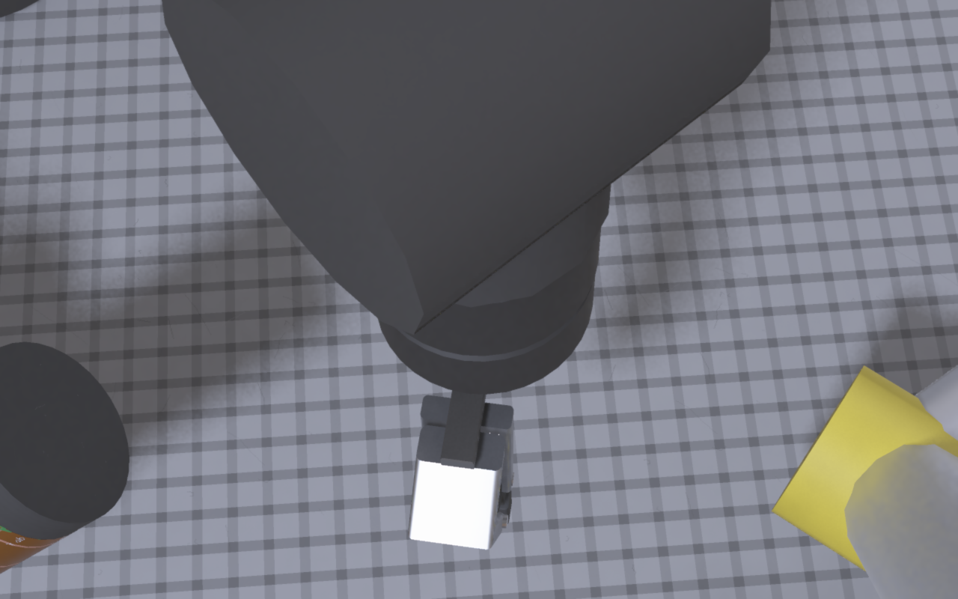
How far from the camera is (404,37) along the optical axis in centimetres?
30.9

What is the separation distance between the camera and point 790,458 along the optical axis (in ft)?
2.460

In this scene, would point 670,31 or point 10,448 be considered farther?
point 10,448

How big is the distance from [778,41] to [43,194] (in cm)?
40.4

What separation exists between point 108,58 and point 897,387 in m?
0.454

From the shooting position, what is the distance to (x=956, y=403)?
2.092ft

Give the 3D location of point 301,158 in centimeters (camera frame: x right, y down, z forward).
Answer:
(-3.9, -3.1, 33.6)

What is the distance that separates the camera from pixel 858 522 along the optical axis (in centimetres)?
60.2

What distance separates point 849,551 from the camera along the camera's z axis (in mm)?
639

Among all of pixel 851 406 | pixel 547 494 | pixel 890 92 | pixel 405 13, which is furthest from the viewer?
pixel 890 92

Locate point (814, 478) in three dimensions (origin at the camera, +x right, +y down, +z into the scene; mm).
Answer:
(137, 73, 628)

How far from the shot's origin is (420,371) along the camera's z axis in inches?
18.59

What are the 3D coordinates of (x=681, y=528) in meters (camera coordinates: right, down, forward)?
(0.097, 0.110, 0.736)

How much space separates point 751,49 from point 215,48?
0.122m

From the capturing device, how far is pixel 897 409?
2.076 ft

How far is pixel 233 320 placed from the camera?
0.776 meters

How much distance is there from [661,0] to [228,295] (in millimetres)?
486

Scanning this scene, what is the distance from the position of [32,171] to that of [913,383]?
467 millimetres

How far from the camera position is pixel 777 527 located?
0.736 m

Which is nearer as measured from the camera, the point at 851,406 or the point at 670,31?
the point at 670,31

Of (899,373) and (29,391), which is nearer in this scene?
(29,391)

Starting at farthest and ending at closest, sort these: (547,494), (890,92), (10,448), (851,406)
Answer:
(890,92), (547,494), (851,406), (10,448)

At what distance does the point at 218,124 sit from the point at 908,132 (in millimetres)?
528
